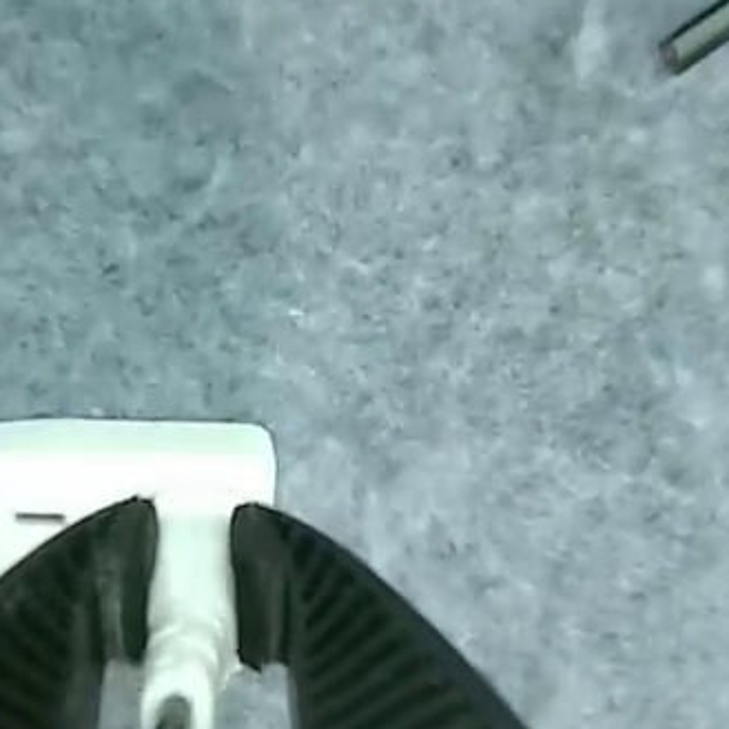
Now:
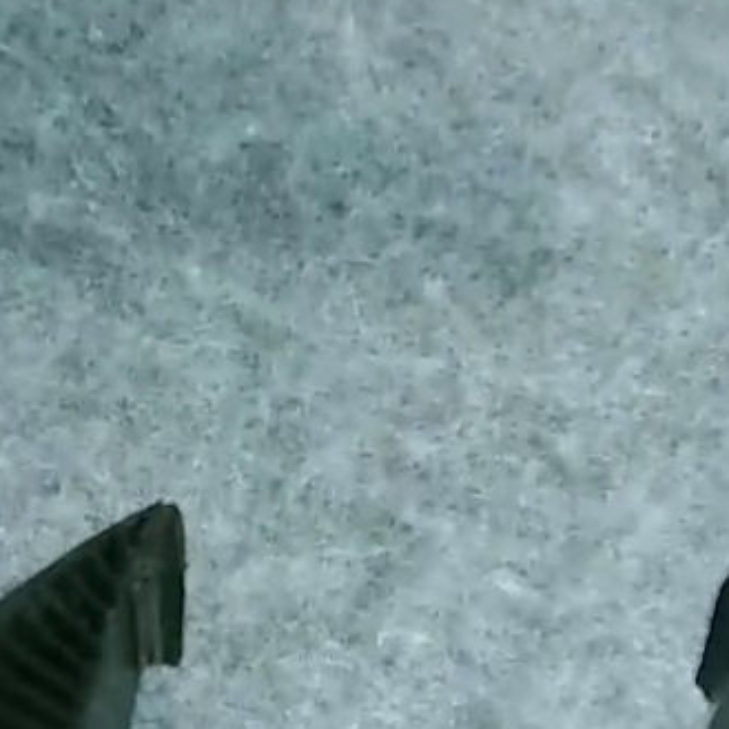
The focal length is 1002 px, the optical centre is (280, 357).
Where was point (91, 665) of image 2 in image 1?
on the gripper
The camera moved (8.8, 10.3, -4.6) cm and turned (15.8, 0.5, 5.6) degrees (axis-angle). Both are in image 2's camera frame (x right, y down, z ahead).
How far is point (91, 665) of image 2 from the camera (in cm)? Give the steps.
Same point in image 1: it moves with the camera, so can't triangulate
Depth by eye: about 10.0 cm
